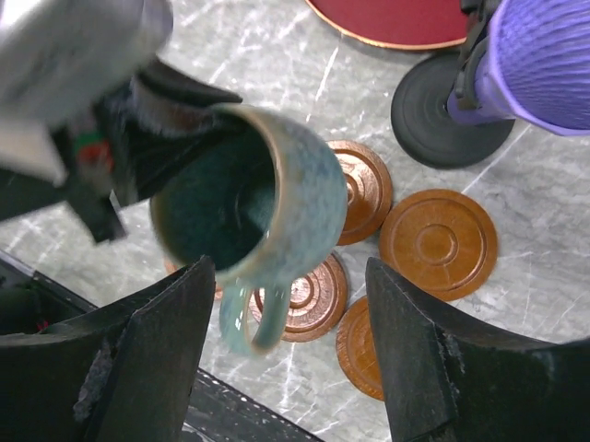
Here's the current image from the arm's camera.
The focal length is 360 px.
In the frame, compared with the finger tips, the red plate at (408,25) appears higher.
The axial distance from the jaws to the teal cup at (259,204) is 8 cm.
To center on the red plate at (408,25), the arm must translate right.
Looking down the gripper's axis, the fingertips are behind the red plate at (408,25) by 31 cm.
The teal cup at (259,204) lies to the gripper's left.
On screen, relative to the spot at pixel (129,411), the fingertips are higher.
